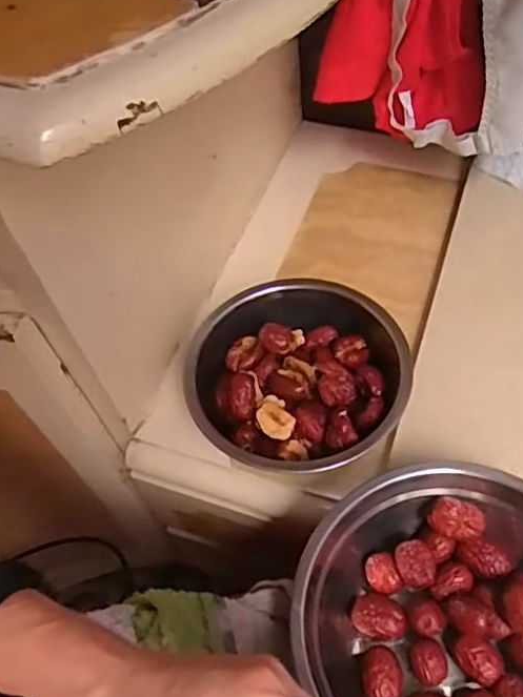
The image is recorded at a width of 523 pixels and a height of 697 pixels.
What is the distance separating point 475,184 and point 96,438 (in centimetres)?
44.3

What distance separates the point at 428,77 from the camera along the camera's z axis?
0.566 metres

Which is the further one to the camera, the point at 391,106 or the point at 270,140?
the point at 270,140

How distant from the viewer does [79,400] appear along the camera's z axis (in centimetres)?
47.3

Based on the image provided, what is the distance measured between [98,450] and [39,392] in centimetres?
10.3

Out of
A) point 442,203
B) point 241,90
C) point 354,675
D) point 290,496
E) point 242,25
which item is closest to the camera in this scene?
point 242,25

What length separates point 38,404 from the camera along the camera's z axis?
457mm

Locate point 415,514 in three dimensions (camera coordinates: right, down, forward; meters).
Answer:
(0.105, 0.114, 0.412)

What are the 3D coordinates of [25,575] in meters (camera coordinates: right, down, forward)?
(-0.117, 0.115, 0.315)

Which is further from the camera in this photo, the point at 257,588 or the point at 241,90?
the point at 241,90

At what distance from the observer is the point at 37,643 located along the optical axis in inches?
11.11

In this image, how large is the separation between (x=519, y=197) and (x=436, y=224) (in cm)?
9.1

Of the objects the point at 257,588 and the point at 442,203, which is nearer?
the point at 257,588

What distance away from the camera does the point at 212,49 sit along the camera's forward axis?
255 mm

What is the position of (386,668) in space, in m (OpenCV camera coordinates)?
(0.076, 0.193, 0.362)

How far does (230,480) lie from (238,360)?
9.7cm

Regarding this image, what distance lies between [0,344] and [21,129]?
0.643 feet

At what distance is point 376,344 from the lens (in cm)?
51.0

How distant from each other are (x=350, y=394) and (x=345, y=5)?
0.331 meters

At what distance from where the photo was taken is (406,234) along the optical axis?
2.015ft

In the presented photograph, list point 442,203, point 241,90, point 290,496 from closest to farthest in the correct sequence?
point 290,496 → point 241,90 → point 442,203

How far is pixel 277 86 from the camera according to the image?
0.630m

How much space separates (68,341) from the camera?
418 mm
